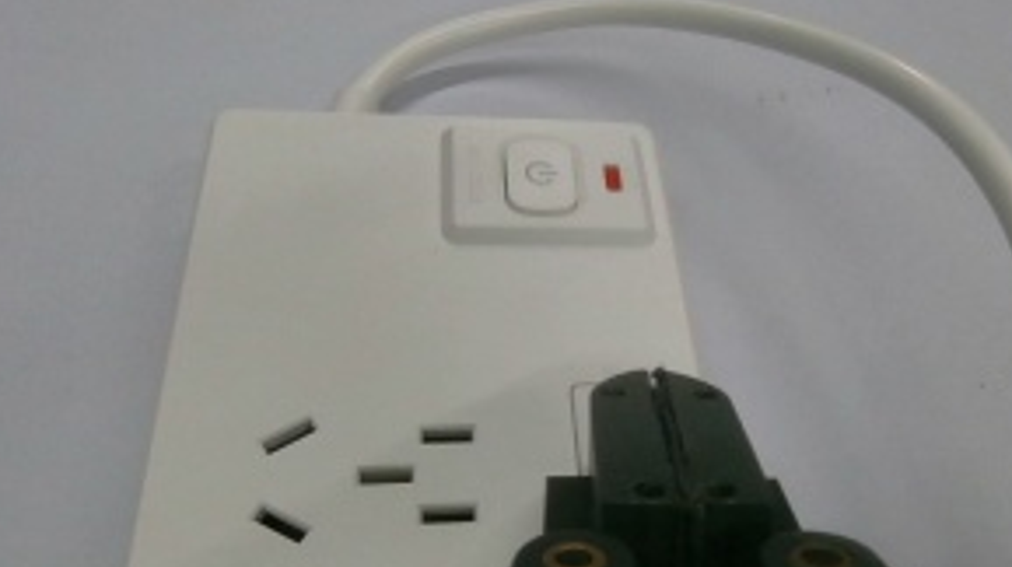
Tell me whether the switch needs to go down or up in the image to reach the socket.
down
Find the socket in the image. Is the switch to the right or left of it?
right
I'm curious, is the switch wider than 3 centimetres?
no
